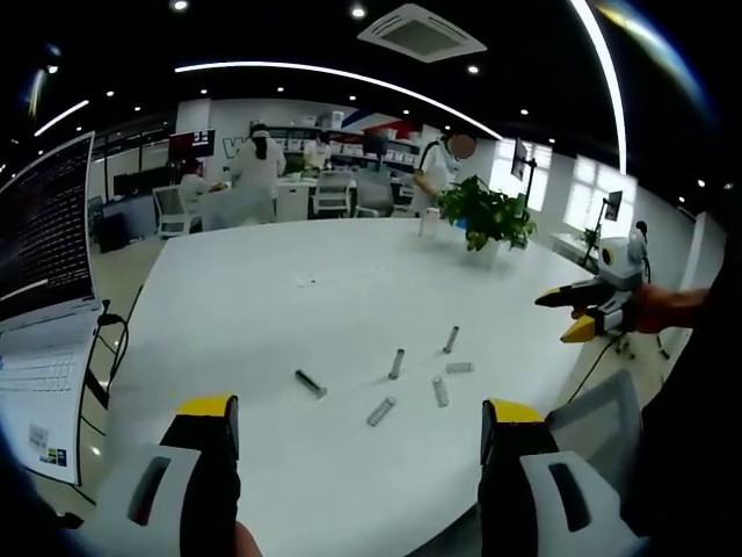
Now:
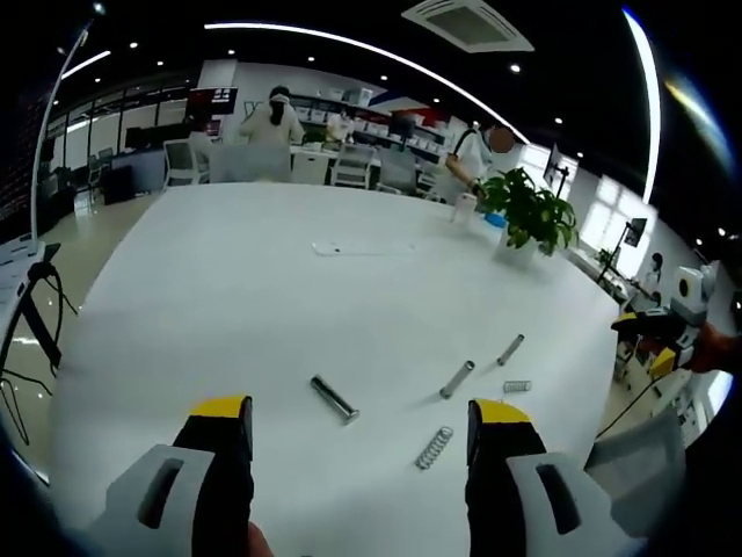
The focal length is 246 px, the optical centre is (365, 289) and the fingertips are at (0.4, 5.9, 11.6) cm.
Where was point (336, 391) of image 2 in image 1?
[312, 378]
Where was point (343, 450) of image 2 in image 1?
[315, 417]
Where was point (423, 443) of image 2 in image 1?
[373, 408]
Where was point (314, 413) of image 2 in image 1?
[296, 394]
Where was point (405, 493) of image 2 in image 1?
[359, 441]
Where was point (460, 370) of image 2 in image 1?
[396, 357]
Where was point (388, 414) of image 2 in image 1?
[348, 391]
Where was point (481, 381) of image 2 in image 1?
[426, 366]
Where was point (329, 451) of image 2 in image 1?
[305, 419]
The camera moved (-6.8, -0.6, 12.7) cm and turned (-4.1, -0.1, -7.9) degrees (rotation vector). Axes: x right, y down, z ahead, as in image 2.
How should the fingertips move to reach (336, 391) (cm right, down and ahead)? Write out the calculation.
Same point in image 1: (312, 378)
Lens distortion: small
Without the rotation = (312, 378) rotated by (4.1, 0.1, 7.9) degrees = (303, 351)
Parallax in y = 351 - 391 = -40 px
Pixels from centre = 351 - 289 = 62 px
Depth = (focal length × move down - pixels from centre × move ahead) / parallax = (246 × (-0.6) - 62 × 12.7) / (-40) = (-147.6 - 787.4) / (-40) = -935 / (-40) = 23.4 cm
Right of the camera ≈ -2.9 cm
Down from the camera ≈ 10.4 cm
Offset = (right, down, depth) - fingertips = (-2.9, 10.4, 23.4) - (0.4, 5.9, 11.6) = (-3.3, 4.5, 11.8) cm
Between the fingers? no
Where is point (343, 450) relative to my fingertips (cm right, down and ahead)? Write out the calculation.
Same point in image 1: (315, 417)
Lens distortion: too large to triangulate
Estimated depth ≈ 18.6 cm
Right of the camera ≈ -1.9 cm
Down from the camera ≈ 14.5 cm
Offset = (right, down, depth) - fingertips = (-1.9, 14.5, 18.6) - (0.4, 5.9, 11.6) = (-2.3, 8.6, 7.0) cm
Between the fingers? no
